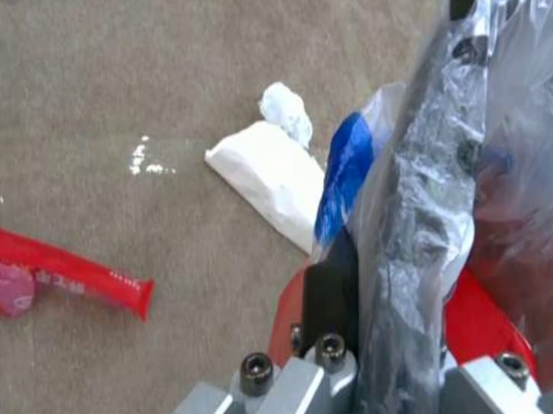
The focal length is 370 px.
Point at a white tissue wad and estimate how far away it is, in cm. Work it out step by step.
Position in the image: (262, 164)
Opposite edges: (253, 206), (306, 152)
Size in the image = √((306 − 253)² + (206 − 152)²) = 76 px
True size ≈ 10.6 cm
Depth = focal length × true size / size in the image = 370 × 10.6 / 76 = 51.6 cm
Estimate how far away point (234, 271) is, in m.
0.481
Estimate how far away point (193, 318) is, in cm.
43.8
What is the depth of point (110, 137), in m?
0.455
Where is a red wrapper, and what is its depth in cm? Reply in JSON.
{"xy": [53, 266], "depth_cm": 35.8}
